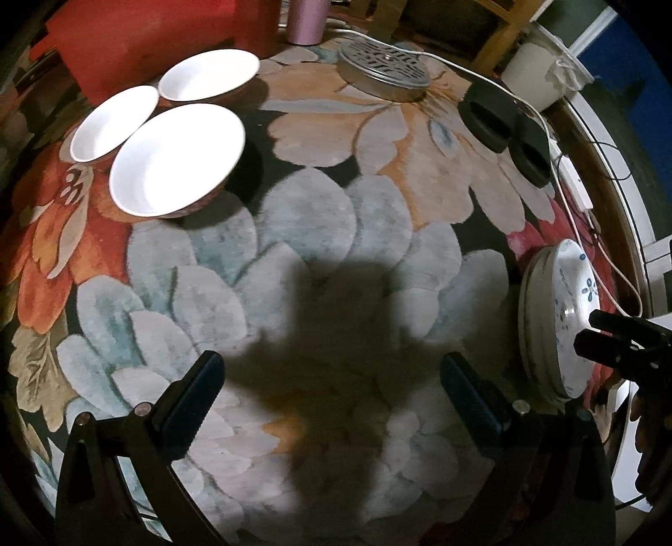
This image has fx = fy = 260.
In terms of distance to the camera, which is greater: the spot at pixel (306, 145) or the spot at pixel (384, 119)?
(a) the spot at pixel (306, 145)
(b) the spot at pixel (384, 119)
b
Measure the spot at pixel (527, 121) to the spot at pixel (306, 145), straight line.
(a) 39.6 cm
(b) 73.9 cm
a
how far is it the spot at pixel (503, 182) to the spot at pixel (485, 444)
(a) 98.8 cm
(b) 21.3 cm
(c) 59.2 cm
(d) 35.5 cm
d
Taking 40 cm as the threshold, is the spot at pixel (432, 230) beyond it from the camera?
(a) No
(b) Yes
a
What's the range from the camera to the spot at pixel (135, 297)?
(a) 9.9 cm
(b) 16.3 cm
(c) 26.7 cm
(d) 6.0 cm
b
